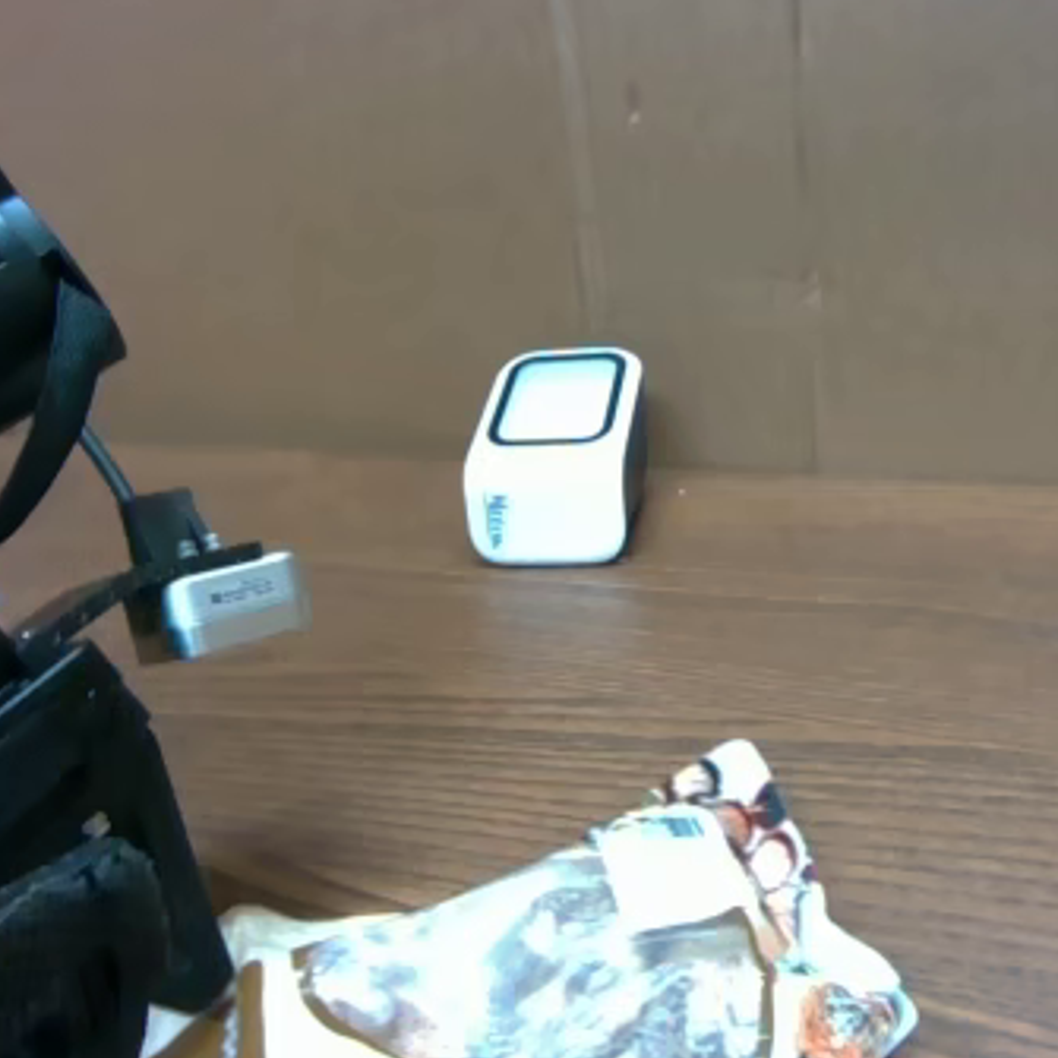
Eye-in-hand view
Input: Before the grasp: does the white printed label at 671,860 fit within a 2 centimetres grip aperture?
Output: no
